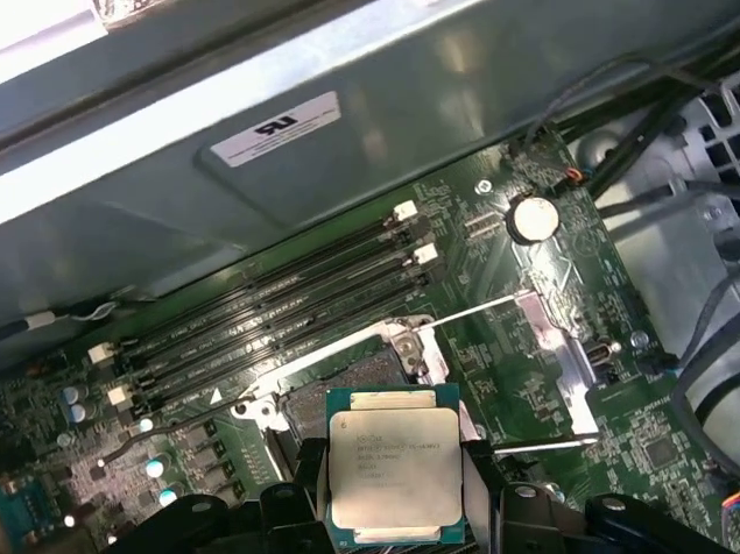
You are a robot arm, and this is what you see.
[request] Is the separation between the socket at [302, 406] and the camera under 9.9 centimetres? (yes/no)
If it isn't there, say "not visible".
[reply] no
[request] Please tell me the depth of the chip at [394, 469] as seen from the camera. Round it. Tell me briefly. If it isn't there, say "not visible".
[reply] Roughly 15 centimetres.
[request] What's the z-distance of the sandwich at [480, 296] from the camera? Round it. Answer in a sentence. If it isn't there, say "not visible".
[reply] not visible
